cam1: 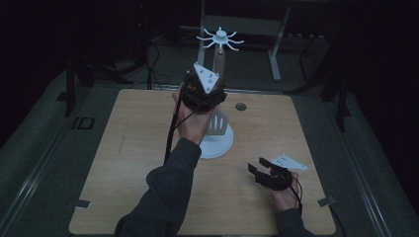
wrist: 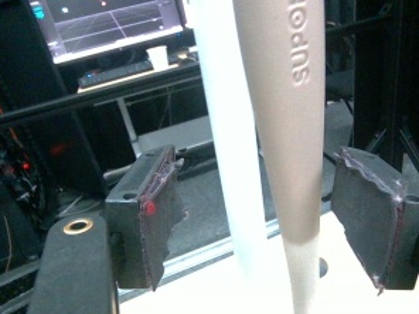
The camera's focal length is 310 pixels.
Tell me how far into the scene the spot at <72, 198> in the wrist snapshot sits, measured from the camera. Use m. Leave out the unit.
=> 1.88
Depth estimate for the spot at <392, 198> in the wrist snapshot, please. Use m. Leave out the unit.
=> 0.07
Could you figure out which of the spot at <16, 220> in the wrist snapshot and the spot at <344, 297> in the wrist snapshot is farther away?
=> spot at <16, 220> in the wrist snapshot
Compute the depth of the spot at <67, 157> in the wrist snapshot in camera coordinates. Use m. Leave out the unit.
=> 1.70
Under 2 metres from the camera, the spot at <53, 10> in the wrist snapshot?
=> Yes.
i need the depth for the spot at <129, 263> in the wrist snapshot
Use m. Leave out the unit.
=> 0.08
